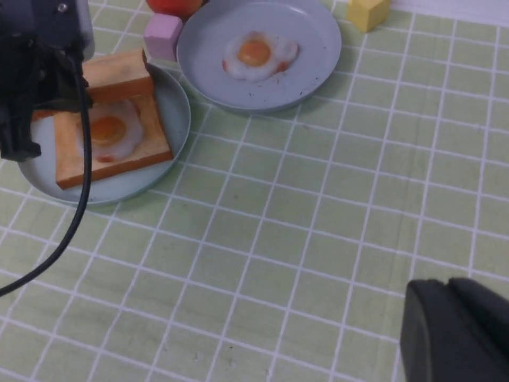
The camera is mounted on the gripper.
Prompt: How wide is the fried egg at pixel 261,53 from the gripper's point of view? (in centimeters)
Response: 7.9 cm.

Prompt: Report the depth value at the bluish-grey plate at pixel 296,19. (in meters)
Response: 0.588 m.

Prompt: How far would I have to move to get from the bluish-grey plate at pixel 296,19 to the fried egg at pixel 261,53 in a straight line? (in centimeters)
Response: 7.7 cm.

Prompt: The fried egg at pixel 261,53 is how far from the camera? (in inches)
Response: 21.8 in.

